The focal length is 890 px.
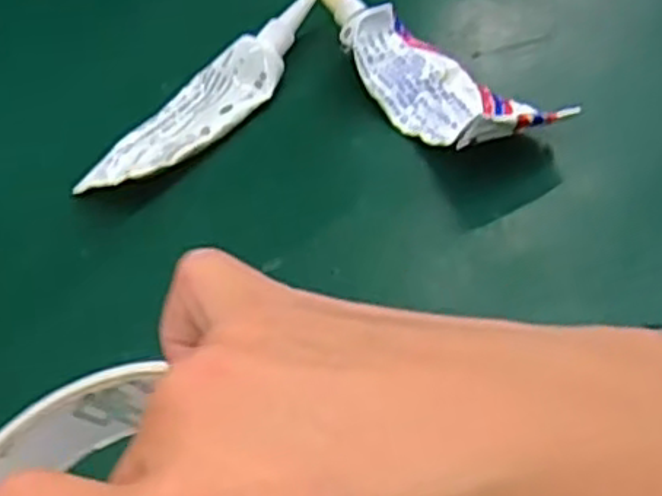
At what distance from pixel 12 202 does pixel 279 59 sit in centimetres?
13.7

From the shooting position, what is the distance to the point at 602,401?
0.153 meters

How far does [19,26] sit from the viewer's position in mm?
482

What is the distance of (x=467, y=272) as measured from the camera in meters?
0.356

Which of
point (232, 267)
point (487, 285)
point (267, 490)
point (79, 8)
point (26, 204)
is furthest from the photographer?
point (79, 8)

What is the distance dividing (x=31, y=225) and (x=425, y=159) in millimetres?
173

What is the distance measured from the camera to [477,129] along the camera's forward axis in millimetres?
356

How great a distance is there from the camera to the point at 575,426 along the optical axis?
147 mm

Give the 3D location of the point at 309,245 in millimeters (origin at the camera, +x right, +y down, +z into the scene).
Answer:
(-9, -1, 359)

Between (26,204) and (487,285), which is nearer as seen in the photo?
(487,285)

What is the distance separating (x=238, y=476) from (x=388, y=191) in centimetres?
25.1

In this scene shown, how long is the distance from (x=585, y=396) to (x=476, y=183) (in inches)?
9.07

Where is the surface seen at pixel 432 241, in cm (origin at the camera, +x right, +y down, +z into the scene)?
(4.1, -0.3, 36.1)

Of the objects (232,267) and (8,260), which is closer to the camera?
(232,267)

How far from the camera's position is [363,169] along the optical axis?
38.3 centimetres

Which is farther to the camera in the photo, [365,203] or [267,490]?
[365,203]

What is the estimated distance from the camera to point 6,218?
388 mm

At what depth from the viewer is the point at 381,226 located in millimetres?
365

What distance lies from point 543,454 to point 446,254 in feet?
0.720

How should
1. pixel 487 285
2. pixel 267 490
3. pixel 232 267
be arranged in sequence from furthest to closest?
1. pixel 487 285
2. pixel 232 267
3. pixel 267 490

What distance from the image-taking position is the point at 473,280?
0.355 meters

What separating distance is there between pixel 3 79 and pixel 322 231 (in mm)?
208

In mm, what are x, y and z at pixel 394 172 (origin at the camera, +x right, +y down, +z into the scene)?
(27, -32, 382)
